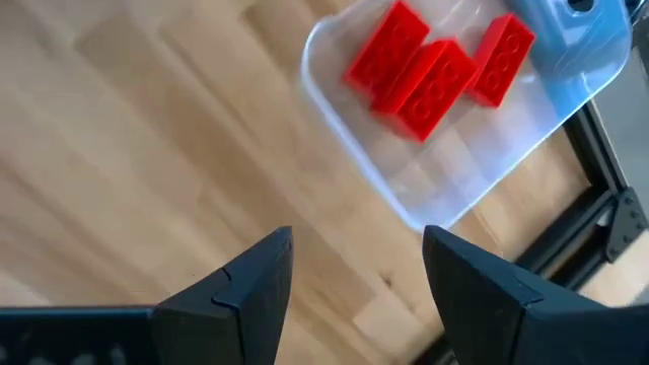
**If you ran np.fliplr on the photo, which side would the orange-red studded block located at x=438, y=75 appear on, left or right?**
left

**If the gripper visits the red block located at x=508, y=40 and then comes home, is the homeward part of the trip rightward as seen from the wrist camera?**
no

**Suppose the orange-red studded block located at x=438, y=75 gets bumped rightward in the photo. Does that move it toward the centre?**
no

